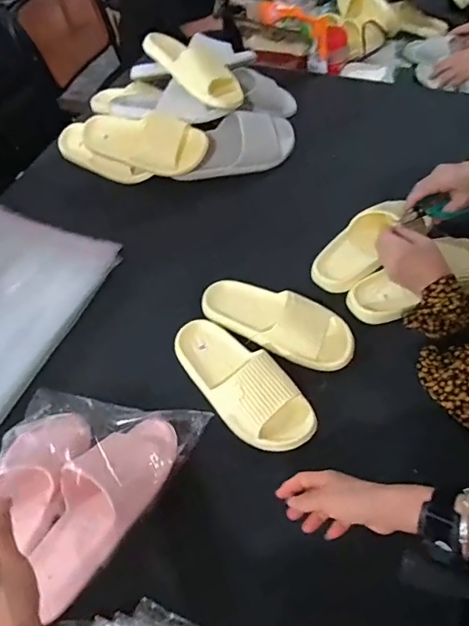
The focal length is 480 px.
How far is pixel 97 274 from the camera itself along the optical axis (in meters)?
0.82

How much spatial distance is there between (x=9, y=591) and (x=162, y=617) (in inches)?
10.15

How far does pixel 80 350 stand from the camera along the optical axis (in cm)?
80.9

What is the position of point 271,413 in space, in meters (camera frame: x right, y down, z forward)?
(0.050, 0.135, 0.653)

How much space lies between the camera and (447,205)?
78.3 cm

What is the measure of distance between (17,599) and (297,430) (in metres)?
0.39

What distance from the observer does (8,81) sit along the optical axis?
1.26 meters

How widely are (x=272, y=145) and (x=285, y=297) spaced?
41.5cm

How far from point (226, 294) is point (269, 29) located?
807mm

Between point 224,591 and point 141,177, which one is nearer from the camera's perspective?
point 224,591

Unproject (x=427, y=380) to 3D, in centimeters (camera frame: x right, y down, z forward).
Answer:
(27.0, 9.5, 67.6)

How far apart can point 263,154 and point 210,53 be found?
21.7 centimetres

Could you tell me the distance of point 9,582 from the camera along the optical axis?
353 millimetres

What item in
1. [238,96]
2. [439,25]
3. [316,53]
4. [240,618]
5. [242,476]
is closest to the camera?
[240,618]

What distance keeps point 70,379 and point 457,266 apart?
65.2 centimetres

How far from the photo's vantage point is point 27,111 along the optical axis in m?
1.30

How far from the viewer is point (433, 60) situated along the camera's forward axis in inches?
52.98

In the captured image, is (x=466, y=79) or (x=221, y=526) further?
(x=466, y=79)

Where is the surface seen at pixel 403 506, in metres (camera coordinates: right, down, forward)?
(0.162, 0.185, 0.463)

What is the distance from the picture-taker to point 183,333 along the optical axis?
747 mm

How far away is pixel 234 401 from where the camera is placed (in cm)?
66.0

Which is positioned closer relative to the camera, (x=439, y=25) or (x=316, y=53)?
(x=316, y=53)

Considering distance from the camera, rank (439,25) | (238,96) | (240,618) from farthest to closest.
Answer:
(439,25), (238,96), (240,618)
